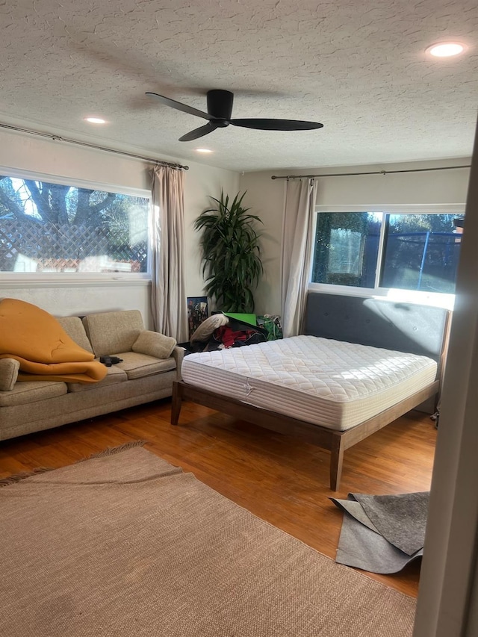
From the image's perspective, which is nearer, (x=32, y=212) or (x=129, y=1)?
(x=129, y=1)

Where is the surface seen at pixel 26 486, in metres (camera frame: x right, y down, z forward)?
(-1.30, 1.03, 2.73)

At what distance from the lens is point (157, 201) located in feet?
16.1

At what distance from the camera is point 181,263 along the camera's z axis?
16.8 feet

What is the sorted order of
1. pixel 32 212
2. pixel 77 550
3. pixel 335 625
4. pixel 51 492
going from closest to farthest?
pixel 335 625, pixel 77 550, pixel 51 492, pixel 32 212

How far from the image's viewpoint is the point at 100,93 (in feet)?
9.97

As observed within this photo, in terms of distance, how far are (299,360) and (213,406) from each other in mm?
864

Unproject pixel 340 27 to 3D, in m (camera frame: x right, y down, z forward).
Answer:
(0.46, -1.31, 2.00)

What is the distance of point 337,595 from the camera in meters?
1.98

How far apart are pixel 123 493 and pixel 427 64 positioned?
2927 millimetres

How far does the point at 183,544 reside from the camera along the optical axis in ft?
7.45

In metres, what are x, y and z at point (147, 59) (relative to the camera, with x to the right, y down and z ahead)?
(-0.51, -1.43, 2.47)

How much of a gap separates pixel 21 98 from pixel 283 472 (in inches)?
128

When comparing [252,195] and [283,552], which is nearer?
[283,552]

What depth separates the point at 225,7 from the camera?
190cm

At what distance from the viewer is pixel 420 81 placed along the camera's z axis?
252cm

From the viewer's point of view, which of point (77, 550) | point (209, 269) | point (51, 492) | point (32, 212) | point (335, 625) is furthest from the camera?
point (209, 269)

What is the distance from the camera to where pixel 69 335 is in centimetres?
409

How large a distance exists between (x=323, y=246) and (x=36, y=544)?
4335mm

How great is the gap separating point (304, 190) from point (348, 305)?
146 centimetres

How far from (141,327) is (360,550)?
312 centimetres

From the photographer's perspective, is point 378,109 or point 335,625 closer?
point 335,625

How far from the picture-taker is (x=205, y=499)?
8.79 ft
